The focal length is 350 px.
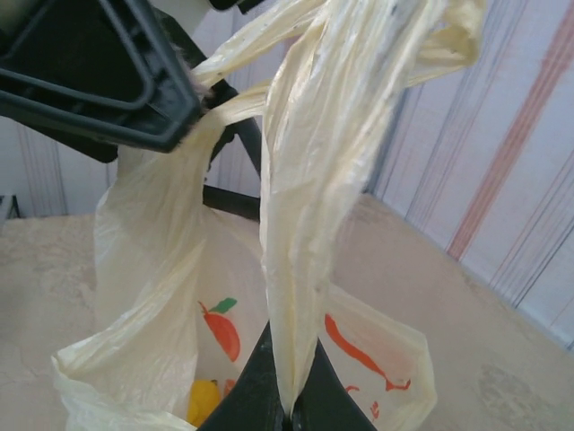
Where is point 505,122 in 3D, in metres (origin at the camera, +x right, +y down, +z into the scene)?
(0.375, -0.154, 0.596)

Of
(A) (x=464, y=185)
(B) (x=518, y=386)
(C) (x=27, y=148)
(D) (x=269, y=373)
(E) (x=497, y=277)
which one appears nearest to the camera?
(D) (x=269, y=373)

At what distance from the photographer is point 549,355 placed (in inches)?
19.29

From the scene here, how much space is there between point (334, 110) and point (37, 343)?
0.426m

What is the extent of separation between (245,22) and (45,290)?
1.681 ft

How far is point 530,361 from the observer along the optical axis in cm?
47.3

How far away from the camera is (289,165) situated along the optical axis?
8.9 centimetres

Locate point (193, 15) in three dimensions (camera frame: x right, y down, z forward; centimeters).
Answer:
(-4.3, -9.4, 16.6)

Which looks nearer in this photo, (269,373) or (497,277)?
(269,373)

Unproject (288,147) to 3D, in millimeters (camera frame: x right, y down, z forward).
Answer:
(1, -16, 89)

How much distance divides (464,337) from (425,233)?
0.976 ft

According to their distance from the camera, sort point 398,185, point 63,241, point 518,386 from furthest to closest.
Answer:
point 398,185 > point 63,241 > point 518,386

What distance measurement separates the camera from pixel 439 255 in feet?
2.204

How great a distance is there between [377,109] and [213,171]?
0.667 metres

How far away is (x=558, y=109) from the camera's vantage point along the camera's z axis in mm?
526

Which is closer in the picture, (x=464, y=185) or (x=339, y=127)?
(x=339, y=127)

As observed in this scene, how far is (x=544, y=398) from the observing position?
1.395ft

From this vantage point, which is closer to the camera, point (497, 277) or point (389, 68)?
point (389, 68)

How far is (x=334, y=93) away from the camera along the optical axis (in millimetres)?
87

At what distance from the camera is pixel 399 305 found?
0.522 m

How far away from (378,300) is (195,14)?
1.510 feet

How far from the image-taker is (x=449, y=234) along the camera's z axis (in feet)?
2.308

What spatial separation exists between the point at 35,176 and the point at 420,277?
67.3 centimetres
